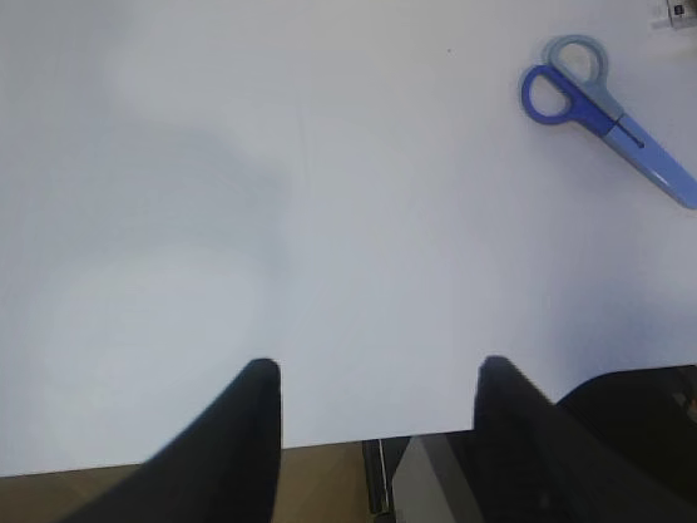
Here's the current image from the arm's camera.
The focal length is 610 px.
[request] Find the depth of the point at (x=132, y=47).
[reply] 13.5 in, roughly.
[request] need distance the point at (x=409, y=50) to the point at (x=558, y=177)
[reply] Somewhere around 4.4 in.
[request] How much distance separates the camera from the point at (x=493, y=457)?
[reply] 4.1 in or so.
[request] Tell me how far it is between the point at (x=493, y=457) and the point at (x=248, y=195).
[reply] My estimate is 10.4 in.
